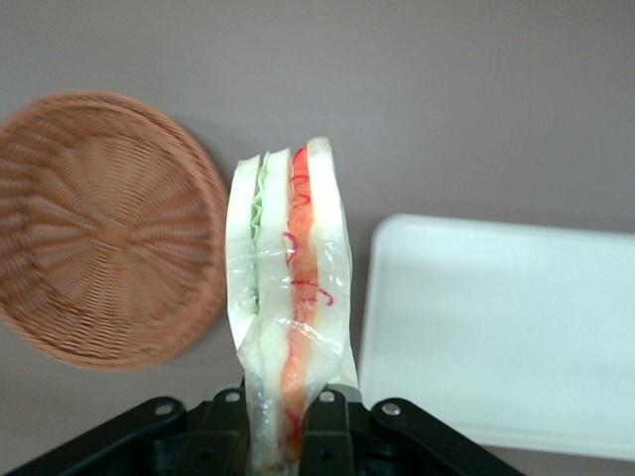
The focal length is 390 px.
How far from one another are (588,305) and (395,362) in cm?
23.1

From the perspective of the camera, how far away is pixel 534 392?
0.457 metres

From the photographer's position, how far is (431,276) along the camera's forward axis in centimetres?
44.2

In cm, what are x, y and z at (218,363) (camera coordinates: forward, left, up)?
(47.0, 12.4, -14.7)

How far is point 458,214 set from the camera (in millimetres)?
433

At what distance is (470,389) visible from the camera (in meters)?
0.460

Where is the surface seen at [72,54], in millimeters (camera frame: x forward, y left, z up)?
(423, 274, 209)

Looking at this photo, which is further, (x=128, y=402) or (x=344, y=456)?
(x=128, y=402)

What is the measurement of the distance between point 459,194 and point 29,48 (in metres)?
0.504

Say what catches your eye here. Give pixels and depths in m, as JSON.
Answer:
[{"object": "sandwich", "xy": [289, 298], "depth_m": 0.134}, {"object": "basket", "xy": [99, 228], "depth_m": 0.438}, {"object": "tray", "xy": [506, 327], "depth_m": 0.448}]

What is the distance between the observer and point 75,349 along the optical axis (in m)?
0.425

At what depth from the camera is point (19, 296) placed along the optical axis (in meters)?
0.431

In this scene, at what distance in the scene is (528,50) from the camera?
40.6 cm

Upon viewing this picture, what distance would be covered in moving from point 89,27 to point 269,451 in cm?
48.9

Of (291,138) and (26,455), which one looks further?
(26,455)

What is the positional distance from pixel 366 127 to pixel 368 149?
0.024 meters

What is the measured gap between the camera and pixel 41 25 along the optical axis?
16.54 inches

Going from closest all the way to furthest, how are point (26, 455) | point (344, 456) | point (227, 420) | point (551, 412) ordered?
point (344, 456)
point (227, 420)
point (551, 412)
point (26, 455)
